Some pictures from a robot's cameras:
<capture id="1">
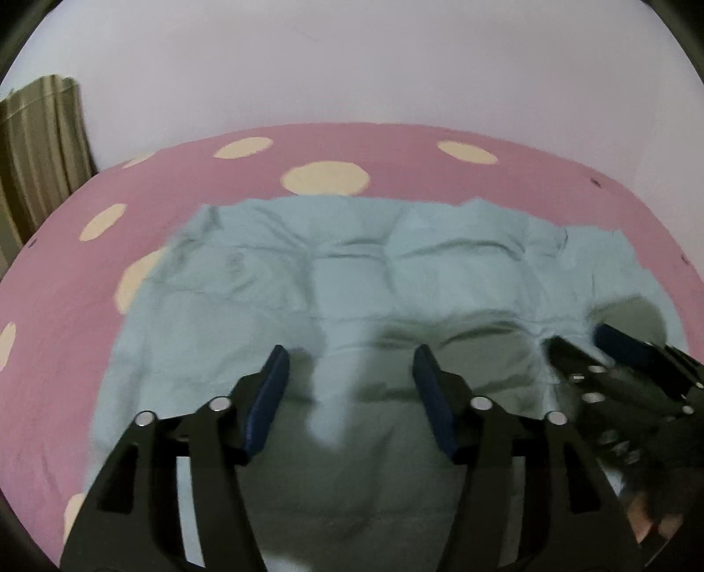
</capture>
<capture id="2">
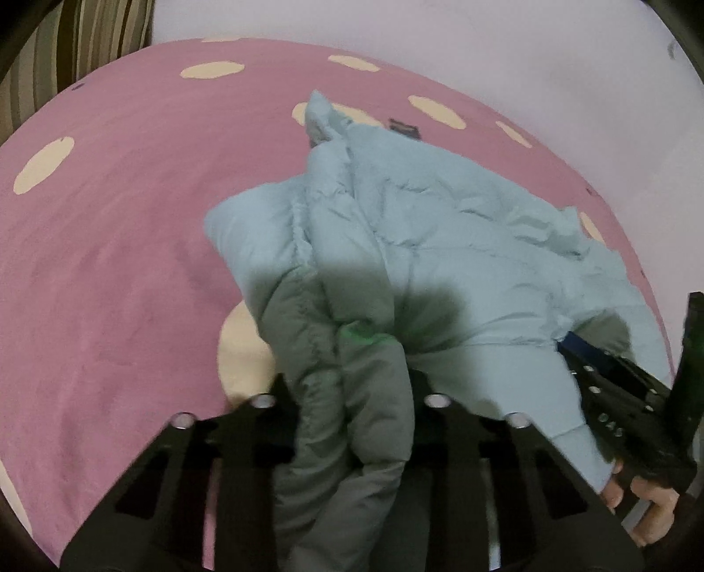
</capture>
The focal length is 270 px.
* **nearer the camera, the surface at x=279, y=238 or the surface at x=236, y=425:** The surface at x=236, y=425.
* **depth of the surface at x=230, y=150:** 185 millimeters.
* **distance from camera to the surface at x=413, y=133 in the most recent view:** 288 millimeters.
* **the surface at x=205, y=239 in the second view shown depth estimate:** 139 millimeters.
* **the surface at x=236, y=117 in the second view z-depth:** 213 millimeters.
